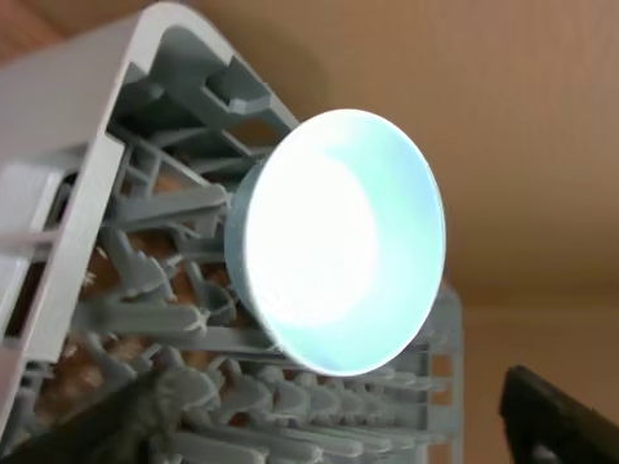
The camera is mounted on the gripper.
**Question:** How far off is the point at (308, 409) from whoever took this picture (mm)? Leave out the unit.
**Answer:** 348

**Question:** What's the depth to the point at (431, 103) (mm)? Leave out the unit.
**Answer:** 237

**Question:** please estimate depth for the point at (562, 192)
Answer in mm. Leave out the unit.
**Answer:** 312

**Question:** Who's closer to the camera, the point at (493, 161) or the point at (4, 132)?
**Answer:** point at (4, 132)

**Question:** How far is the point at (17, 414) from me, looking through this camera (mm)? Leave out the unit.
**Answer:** 105

